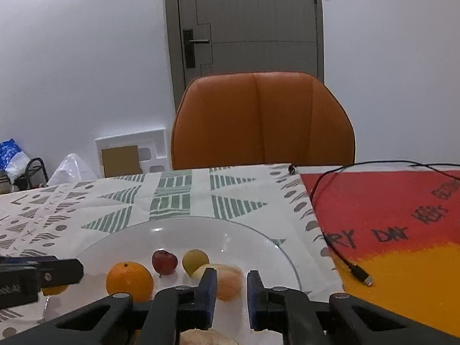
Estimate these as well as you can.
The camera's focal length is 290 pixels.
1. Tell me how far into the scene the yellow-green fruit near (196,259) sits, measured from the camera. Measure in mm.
~263 mm
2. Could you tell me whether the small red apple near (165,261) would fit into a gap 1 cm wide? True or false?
False
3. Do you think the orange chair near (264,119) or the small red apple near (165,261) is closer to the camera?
The small red apple
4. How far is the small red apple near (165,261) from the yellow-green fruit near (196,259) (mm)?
~30 mm
